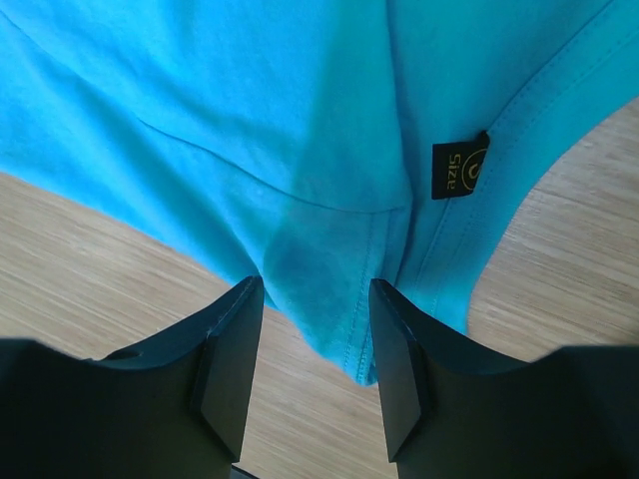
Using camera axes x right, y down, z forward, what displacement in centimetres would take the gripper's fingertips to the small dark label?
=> (4.6, -4.2, -2.7)
